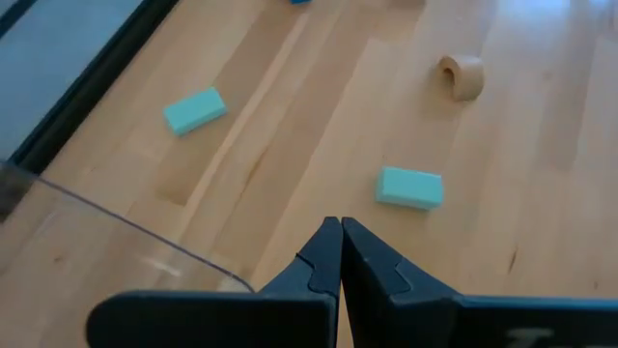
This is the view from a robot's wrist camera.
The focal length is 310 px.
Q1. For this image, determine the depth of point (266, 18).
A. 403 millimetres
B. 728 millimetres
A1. A. 403 millimetres

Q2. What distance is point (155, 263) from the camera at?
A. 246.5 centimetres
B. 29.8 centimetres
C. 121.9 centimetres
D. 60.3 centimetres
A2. B. 29.8 centimetres

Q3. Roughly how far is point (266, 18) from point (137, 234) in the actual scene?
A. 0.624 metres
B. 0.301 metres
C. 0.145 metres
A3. B. 0.301 metres

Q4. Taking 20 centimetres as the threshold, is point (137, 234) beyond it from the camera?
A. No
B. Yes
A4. B. Yes

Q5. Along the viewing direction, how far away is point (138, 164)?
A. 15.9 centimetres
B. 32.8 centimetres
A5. B. 32.8 centimetres

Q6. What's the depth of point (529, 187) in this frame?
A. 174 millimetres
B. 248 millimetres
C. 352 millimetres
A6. C. 352 millimetres

